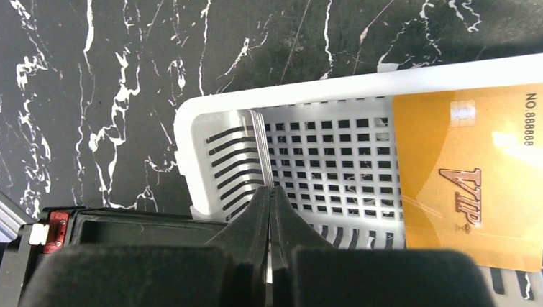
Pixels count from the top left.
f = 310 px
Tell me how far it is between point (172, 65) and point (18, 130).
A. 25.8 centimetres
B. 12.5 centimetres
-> A.
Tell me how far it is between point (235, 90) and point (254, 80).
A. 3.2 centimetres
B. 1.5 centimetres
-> B.
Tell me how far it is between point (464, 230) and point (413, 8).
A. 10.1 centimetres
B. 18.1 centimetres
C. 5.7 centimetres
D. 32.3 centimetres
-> A.
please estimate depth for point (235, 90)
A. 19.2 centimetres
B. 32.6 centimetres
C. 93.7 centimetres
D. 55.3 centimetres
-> A.
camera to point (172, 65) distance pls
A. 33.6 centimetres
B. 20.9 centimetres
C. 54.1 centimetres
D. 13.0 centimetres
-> B.
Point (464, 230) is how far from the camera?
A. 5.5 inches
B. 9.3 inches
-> A.
